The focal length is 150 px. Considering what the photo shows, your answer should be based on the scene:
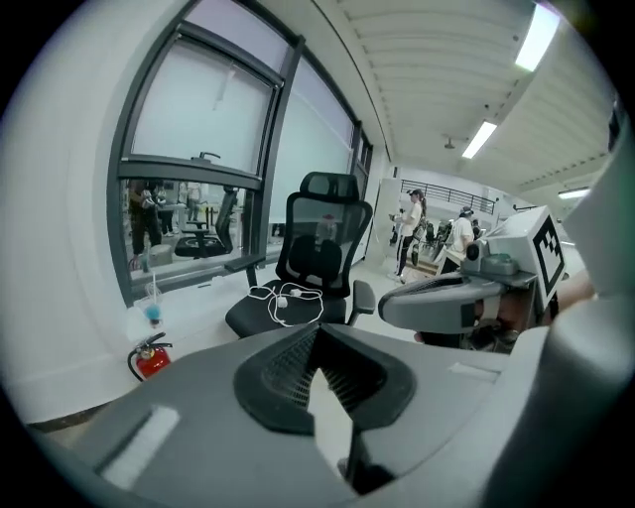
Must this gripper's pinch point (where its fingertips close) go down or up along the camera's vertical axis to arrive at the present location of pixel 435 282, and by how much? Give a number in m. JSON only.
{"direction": "up", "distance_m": 0.021}

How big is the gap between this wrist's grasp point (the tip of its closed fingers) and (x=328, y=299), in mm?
741

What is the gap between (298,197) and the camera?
2.978ft

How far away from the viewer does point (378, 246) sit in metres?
3.12

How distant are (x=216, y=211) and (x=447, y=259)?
2.65 meters

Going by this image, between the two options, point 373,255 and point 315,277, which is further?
point 373,255

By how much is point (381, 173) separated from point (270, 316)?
348.7 cm

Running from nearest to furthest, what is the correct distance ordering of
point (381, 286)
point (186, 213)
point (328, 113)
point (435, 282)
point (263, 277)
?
1. point (435, 282)
2. point (186, 213)
3. point (263, 277)
4. point (328, 113)
5. point (381, 286)

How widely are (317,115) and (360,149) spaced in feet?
5.33

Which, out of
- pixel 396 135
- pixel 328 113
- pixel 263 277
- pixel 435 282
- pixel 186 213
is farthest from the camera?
pixel 396 135

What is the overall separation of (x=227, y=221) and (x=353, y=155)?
2240 mm

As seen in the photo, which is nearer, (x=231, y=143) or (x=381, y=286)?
(x=231, y=143)

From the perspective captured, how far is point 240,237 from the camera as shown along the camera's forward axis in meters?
1.14

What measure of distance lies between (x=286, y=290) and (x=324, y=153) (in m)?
1.66

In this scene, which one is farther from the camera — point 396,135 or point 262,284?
point 396,135

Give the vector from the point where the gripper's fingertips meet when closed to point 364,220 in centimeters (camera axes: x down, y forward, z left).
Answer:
(-22.7, 68.8, -26.4)

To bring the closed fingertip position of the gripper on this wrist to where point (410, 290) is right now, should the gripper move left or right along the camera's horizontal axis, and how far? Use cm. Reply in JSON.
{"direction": "right", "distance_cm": 8.0}

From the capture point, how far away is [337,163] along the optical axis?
6.391ft

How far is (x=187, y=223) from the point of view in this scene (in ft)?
2.42

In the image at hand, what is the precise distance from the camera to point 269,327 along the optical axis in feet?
1.79

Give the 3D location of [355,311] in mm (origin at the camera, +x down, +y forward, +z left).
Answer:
(194, 462, -131)

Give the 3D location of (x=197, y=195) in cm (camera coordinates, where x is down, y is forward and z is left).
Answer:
(-33.6, 73.1, 70.5)

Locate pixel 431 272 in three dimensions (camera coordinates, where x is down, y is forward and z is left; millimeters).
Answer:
(480, 2976, -2702)

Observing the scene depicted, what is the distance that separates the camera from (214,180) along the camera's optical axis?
2.361 ft

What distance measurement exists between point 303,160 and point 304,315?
1.40 meters

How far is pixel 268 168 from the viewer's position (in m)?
0.96

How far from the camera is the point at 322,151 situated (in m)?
1.59
